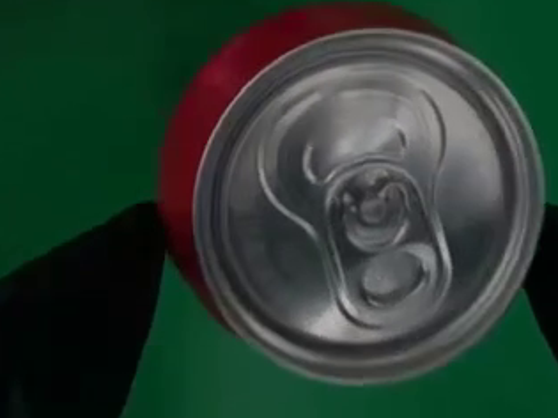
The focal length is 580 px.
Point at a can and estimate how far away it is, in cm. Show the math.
Pixel: (355, 186)
Edge pixels: (193, 80), (509, 302)
Apparent size = sqrt((509 - 193)^2 + (302 - 80)^2) = 386 px
Real size ≈ 6.1 cm
Distance from the camera = focal length * real size / apparent size = 580 * 6.1 / 386 = 9.2 cm
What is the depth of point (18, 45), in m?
0.188
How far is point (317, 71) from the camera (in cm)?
8.5
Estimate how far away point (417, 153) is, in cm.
8.8
